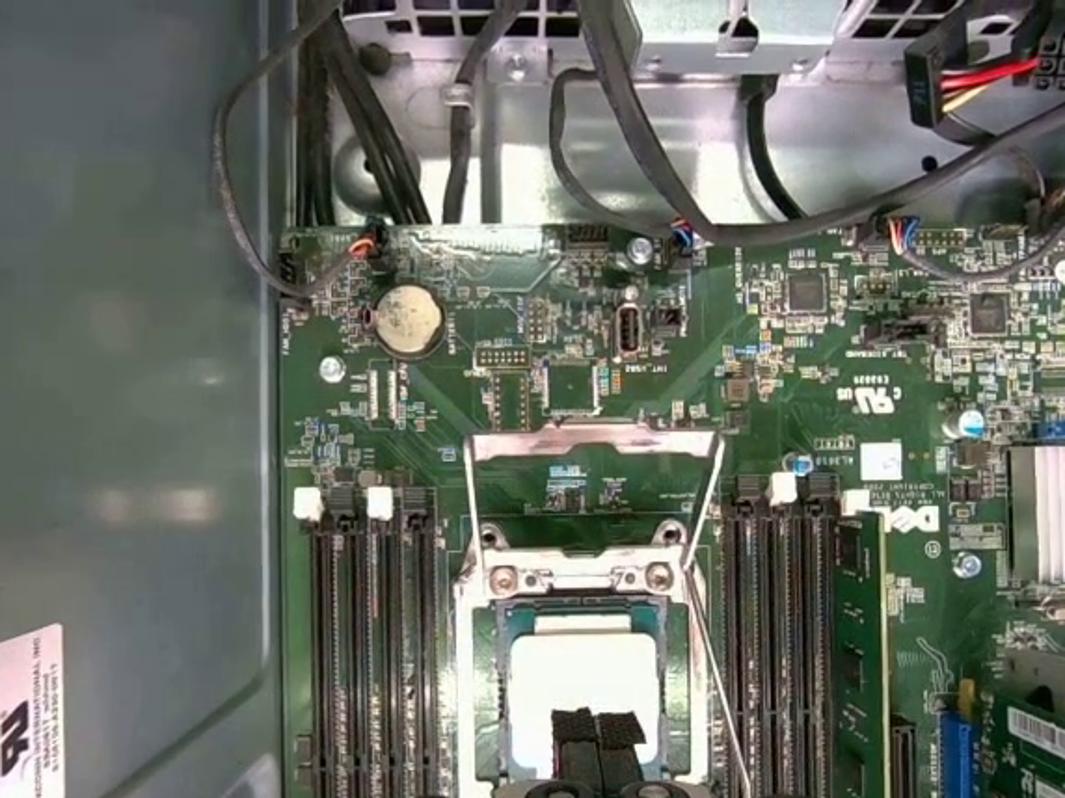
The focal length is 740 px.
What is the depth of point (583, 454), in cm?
22.3
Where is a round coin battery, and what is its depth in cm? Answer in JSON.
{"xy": [406, 320], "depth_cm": 21.9}
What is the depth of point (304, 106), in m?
0.24
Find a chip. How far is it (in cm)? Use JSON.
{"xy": [583, 685], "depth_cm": 21.5}
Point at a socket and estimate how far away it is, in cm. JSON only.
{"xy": [511, 692], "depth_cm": 21.5}
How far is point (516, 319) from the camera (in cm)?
22.6
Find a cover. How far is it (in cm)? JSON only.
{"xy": [598, 443], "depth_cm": 22.2}
